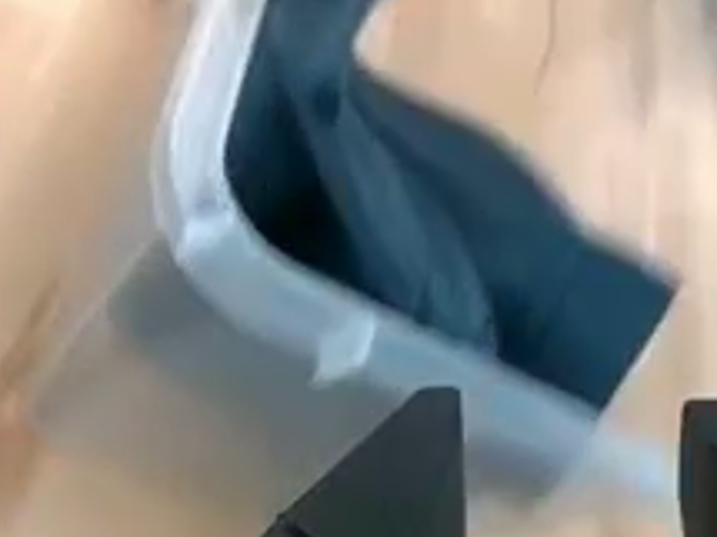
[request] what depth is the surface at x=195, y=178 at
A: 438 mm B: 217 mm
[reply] B
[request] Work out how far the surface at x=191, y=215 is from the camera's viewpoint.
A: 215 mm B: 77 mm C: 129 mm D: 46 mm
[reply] A
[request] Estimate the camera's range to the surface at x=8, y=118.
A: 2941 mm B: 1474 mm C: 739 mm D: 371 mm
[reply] D
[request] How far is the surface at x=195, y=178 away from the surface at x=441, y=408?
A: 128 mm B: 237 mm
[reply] A
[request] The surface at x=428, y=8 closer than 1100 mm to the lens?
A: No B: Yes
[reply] B
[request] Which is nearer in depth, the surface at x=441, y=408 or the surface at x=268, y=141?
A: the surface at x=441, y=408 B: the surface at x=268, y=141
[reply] A
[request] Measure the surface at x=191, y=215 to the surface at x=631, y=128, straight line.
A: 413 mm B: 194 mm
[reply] A
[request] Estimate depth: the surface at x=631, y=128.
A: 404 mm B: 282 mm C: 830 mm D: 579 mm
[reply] D
